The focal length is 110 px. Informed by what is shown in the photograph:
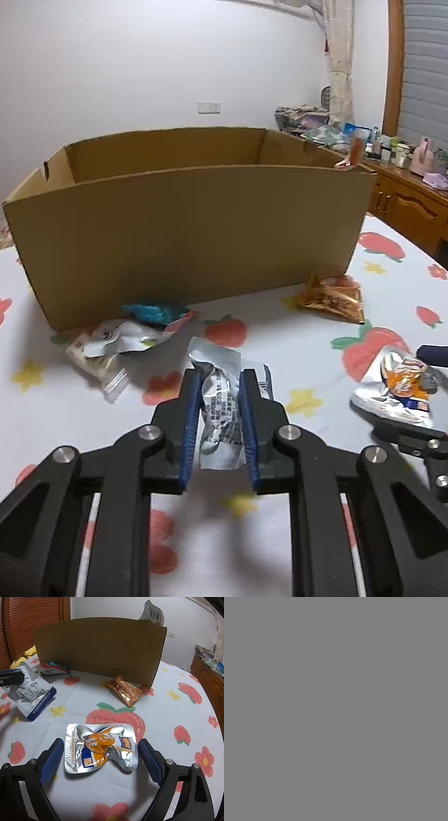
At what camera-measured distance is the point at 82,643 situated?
16.8 centimetres

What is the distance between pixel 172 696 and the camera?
193 millimetres

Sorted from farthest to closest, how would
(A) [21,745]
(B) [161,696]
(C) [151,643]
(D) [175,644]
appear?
(D) [175,644]
(B) [161,696]
(C) [151,643]
(A) [21,745]

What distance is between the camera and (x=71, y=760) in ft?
0.286

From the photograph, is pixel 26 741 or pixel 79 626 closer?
pixel 26 741

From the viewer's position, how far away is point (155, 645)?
135 millimetres

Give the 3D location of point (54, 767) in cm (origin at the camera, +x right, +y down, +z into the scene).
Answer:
(-5.2, 5.4, 7.6)

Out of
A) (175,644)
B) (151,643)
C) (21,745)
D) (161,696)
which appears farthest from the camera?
(175,644)

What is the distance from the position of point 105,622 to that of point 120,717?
0.502 ft

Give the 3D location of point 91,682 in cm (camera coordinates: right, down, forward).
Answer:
(-3.8, -5.1, 19.8)

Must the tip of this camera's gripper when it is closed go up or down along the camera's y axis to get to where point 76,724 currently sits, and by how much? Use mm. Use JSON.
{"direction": "up", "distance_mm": 20}

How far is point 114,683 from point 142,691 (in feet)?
0.150

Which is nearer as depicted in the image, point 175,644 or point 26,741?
point 26,741

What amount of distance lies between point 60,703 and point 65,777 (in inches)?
4.39

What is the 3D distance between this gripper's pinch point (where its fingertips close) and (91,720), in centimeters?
3.0

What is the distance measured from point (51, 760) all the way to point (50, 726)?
0.208 ft

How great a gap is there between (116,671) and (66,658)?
117mm

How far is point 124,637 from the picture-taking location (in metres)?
0.143

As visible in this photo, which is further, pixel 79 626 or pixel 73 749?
pixel 79 626

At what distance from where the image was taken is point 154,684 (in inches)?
8.41

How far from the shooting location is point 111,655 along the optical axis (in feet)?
0.573

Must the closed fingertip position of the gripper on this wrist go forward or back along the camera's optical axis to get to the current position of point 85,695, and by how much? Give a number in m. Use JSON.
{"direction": "forward", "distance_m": 0.044}

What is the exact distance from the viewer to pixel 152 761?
0.081 metres

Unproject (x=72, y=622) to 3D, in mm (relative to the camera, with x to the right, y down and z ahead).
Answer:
(-66, -160, 136)

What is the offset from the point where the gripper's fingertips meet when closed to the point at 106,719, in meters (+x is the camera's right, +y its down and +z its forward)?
(0.006, -0.026, 0.015)

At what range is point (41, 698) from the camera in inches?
5.31

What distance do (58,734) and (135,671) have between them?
0.164 metres
